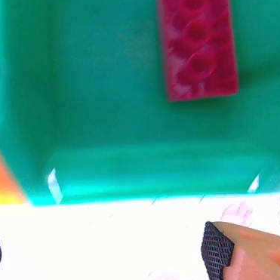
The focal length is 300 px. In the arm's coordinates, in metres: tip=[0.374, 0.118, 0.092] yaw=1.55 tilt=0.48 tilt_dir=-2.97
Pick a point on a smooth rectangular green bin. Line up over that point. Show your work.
Smooth rectangular green bin: at (80, 103)
Spot straight below the gripper: (108, 205)
Gap right in the image ≈ -0.017 m
Gap up in the image ≈ 0.051 m
Image right, in the arm's axes = (cos(yaw), sin(yaw)) = (cos(1.55), sin(1.55)) = (0.021, 1.000)
Image up, in the arm's axes = (-sin(yaw), cos(yaw)) = (-1.000, 0.021)
Move = gap right × image right + gap up × image up = -0.017 × (0.021, 1.000) + 0.051 × (-1.000, 0.021) = (-0.051, -0.016) m
Goal = tip + move = (0.374, 0.118) + (-0.051, -0.016) = (0.323, 0.102) m
Length of the move = √((-0.051)² + (-0.016)²) = 0.053 m
Already lined up (within 0.02 m)? 0.053 ≥ 0.02, so no
